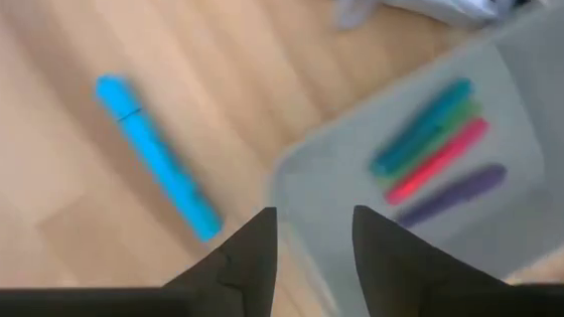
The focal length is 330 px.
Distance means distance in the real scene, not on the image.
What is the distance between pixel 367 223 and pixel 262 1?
178 mm

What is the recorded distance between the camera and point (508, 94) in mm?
230

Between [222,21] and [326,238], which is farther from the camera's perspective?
[326,238]

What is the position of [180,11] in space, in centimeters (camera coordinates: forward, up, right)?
(21.3, 9.5, -6.5)

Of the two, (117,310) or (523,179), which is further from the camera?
(523,179)

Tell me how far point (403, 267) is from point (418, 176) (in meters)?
0.177

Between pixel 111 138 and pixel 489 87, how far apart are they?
26.5cm

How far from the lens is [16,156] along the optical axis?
0.715 ft

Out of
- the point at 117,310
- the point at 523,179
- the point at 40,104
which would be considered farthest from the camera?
the point at 523,179

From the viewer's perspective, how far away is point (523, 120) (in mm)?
234

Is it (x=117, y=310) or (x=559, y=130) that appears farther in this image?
(x=559, y=130)

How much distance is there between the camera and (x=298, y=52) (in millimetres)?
220

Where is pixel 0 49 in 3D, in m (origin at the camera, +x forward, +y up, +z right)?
(0.209, 0.069, -0.179)

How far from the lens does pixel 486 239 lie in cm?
22.9

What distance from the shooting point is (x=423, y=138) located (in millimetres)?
226

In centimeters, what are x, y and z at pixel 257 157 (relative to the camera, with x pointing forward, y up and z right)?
(22.8, 0.1, -1.7)

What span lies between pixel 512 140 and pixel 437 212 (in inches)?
2.98

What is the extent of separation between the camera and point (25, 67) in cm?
21.1

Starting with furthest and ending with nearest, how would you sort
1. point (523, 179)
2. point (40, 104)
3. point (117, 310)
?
point (523, 179)
point (40, 104)
point (117, 310)

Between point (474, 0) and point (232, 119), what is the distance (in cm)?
16.6

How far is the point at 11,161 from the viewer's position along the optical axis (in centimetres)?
21.8

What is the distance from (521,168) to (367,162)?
11.8 cm

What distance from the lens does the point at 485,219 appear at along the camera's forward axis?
0.242 meters
